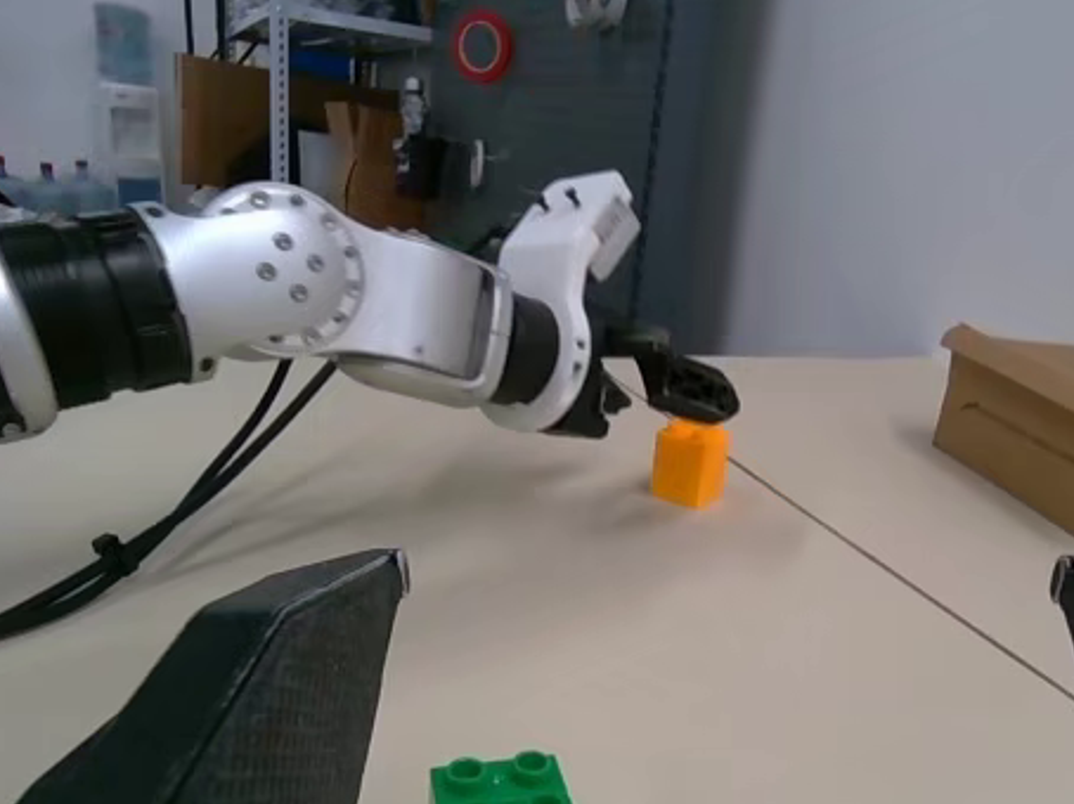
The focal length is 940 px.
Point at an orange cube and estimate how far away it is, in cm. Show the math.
Position in the image: (689, 478)
Edge pixels: (656, 460), (724, 468)
Span in the image = sqrt((724 - 656)**2 + (468 - 460)**2) = 68 px
Actual span ~ 3.7 cm
Depth = focal length * actual span / span in the image = 940 * 3.7 / 68 = 51.1 cm
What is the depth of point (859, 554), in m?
0.465
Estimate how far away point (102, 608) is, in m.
0.325
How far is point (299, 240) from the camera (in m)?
0.300
